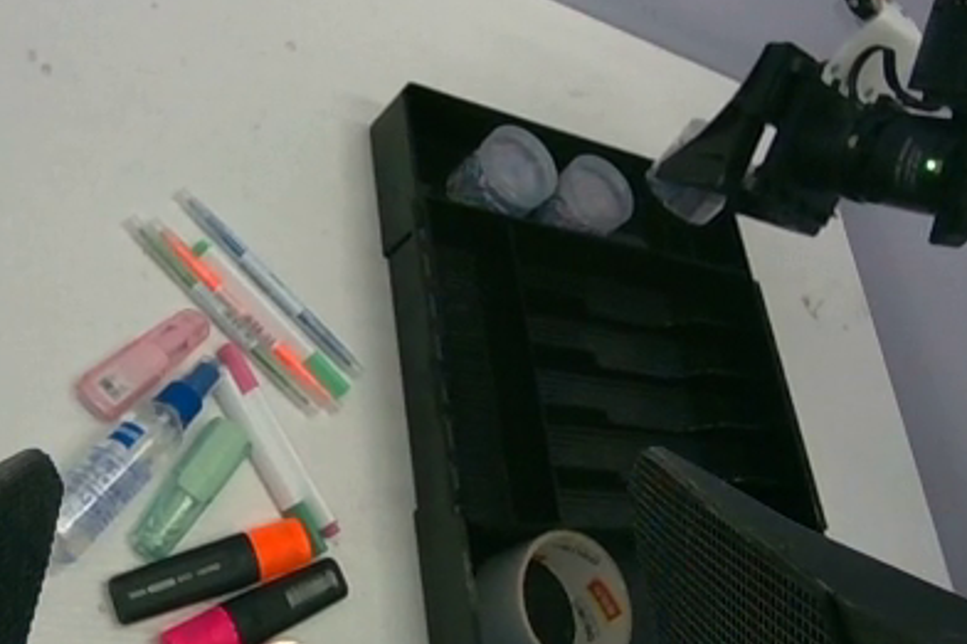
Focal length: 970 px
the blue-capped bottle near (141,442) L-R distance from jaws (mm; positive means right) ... -109
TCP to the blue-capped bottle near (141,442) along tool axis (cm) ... 20
